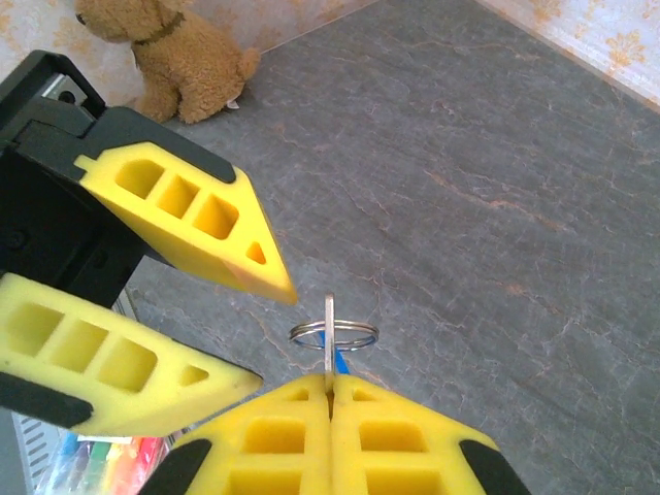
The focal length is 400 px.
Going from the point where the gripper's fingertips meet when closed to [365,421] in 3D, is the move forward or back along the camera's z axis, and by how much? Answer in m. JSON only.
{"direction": "back", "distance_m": 0.022}

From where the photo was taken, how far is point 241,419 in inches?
2.79

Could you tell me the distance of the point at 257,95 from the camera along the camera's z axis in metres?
0.62

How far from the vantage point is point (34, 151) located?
106 mm

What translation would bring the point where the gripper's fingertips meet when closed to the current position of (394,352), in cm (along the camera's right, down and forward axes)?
(6.1, 7.5, 31.8)

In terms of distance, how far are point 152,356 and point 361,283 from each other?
0.36 metres

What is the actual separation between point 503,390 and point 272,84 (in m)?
0.53

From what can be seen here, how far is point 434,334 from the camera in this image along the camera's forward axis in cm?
41.6

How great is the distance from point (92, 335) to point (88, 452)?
0.36 metres

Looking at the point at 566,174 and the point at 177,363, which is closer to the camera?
the point at 177,363

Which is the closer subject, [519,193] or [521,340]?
[521,340]

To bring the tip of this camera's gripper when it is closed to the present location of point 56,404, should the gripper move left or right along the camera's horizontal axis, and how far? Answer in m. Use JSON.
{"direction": "left", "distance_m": 0.062}

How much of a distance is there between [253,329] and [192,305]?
0.257ft

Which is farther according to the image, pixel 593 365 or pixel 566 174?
pixel 566 174

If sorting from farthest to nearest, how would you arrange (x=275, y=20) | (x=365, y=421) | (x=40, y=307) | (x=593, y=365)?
(x=275, y=20) → (x=593, y=365) → (x=40, y=307) → (x=365, y=421)

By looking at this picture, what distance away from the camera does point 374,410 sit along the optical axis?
73mm

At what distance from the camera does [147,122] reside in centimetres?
11.5

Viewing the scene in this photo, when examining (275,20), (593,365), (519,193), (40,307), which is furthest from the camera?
(275,20)

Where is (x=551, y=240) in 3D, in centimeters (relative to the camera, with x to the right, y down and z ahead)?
(24.9, -0.4, 45.9)

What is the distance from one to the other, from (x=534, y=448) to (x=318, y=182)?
373 millimetres

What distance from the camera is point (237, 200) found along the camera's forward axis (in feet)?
0.37

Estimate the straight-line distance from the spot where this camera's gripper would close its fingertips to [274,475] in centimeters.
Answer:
3.5

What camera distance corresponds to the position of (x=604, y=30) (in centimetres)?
56.8

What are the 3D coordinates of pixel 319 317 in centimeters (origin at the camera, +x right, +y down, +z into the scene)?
(-1.6, 7.9, 43.6)

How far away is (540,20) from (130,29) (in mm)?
607

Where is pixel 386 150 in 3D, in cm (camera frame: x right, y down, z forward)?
(7.1, -12.7, 54.6)

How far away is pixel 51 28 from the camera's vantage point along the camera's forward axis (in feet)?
1.80
